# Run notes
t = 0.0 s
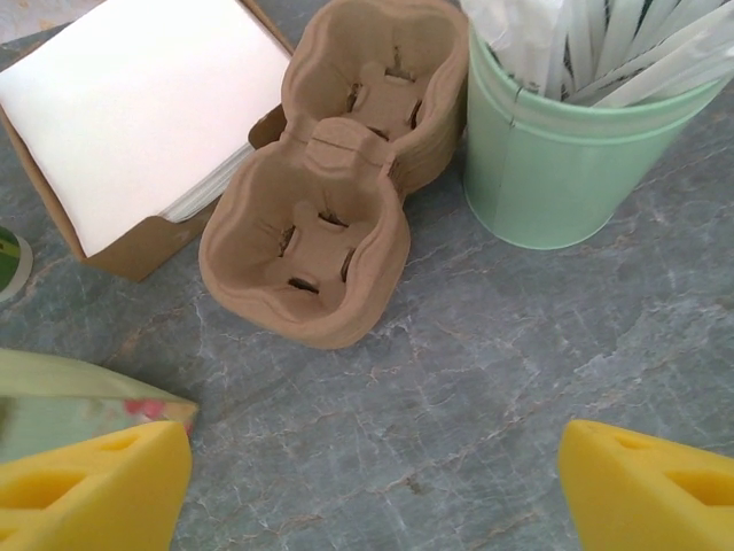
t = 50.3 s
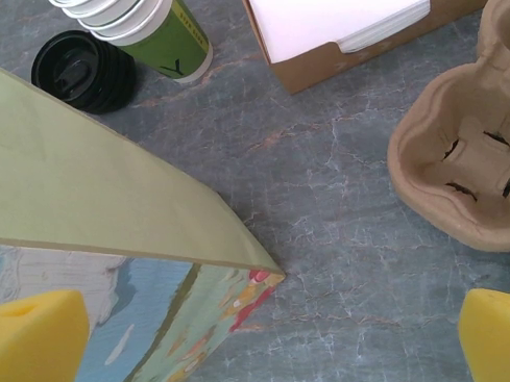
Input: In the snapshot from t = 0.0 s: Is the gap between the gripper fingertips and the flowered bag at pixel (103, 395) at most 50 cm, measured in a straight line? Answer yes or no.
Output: yes
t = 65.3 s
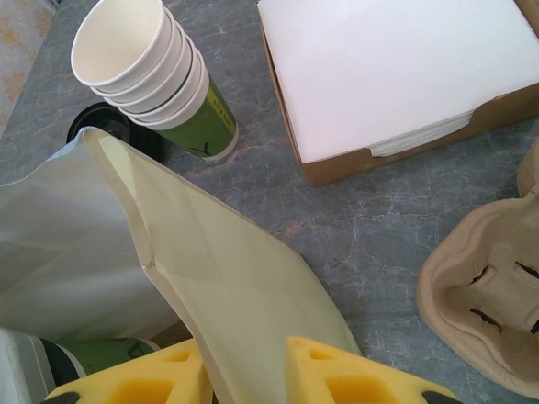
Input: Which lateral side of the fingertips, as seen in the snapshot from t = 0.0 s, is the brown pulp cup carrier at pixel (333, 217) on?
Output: left
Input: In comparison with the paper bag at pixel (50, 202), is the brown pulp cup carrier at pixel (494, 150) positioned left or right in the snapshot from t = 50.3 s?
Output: right
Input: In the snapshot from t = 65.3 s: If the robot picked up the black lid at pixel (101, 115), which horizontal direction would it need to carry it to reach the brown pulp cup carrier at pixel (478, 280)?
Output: right
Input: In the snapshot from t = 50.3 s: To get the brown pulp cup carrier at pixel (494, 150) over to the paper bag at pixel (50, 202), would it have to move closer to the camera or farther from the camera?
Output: closer
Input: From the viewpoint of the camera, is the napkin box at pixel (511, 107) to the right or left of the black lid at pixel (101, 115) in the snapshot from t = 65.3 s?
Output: right
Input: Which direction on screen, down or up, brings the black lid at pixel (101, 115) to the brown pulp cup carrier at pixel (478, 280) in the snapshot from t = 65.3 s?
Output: down
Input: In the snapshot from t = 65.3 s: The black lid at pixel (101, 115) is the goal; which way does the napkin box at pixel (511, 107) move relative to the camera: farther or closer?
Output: farther
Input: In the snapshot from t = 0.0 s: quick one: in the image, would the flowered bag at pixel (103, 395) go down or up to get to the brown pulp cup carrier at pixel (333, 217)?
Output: up
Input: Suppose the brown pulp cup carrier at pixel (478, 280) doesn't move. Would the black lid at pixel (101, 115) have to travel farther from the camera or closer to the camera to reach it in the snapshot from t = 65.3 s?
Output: closer
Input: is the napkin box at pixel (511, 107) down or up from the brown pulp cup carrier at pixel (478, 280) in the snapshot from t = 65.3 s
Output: up
